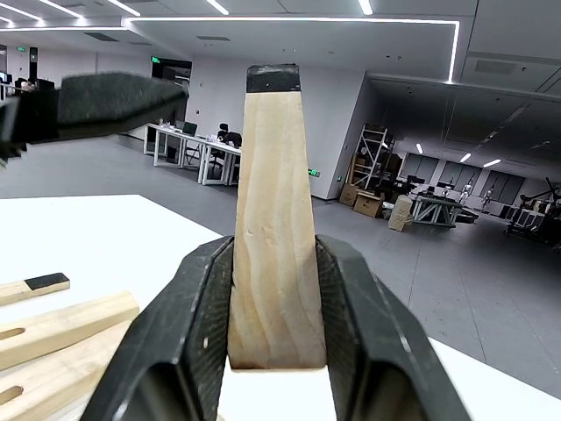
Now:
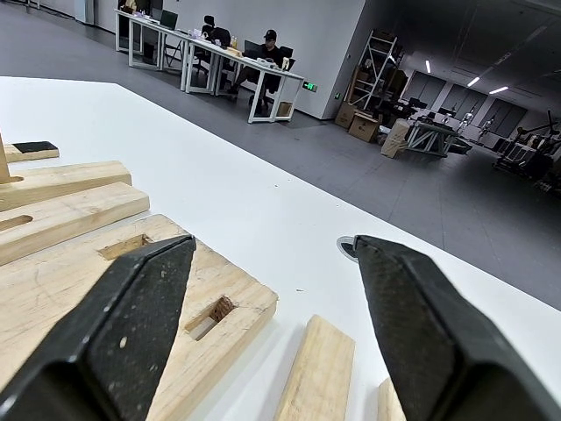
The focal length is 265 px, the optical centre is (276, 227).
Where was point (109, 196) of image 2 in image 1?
[111, 343]
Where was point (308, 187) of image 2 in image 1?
hidden
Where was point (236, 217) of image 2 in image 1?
hidden
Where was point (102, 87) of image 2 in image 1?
[125, 200]
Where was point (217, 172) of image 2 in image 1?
hidden
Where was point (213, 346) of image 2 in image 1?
out of view
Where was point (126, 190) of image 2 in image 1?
hidden
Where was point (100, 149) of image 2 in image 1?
[112, 272]
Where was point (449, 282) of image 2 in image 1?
on the gripper
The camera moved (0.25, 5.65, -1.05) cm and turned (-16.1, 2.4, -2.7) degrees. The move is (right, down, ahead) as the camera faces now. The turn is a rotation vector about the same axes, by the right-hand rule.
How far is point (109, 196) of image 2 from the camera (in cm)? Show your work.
In image 1: (111, 343)
Lens distortion: small
Corrected for the turn = (111, 343) rotated by (16.1, -2.4, 2.7) degrees = (105, 256)
Shift in y = 256 - 196 = 60 px
Pixels from centre = 256 - 227 = 29 px
Depth = (focal length * move down - pixels from centre * move ahead) / shift = (265 * 5.65 - 29 * (-1.05)) / 60 = (1497.25 - (-30.45)) / 60 = 1527.7 / 60 = 25.5 cm
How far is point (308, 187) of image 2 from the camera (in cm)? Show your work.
In image 1: hidden, so can't triangulate
Estimated depth ~ 47.5 cm
